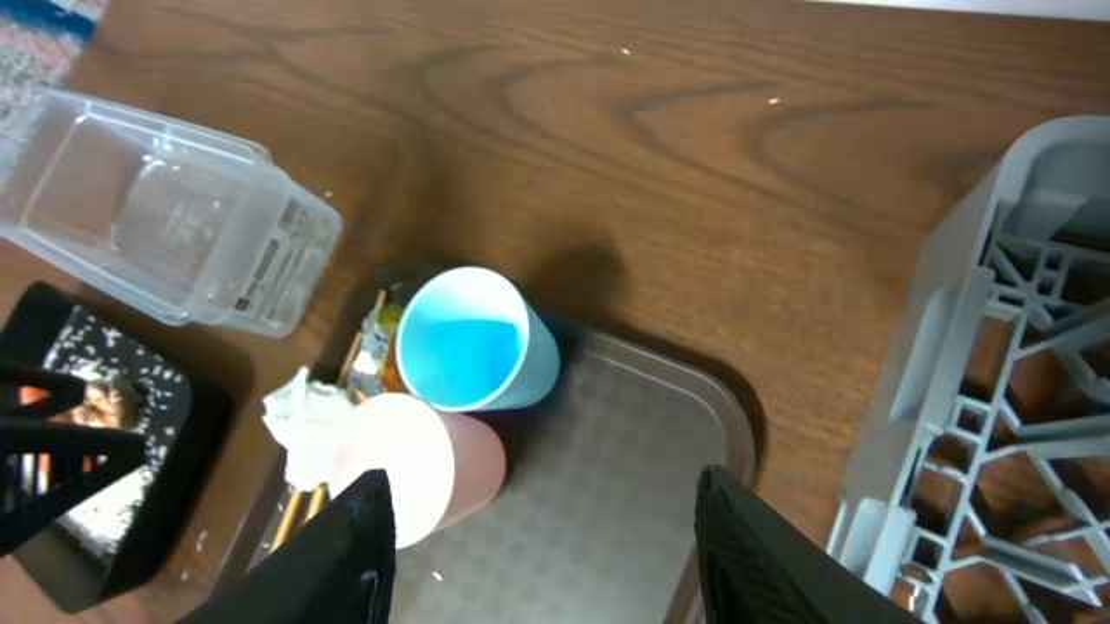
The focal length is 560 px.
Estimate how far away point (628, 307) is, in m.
0.357
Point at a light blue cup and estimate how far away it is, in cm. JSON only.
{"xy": [476, 344], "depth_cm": 35.2}
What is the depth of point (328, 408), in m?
0.377
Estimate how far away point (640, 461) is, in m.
0.327
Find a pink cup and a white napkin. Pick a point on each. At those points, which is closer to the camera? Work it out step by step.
Pink cup: at (437, 451), depth ≈ 27.8 cm
White napkin: at (309, 406), depth ≈ 38.0 cm
Depths: 27.8 < 38.0
Answer: pink cup
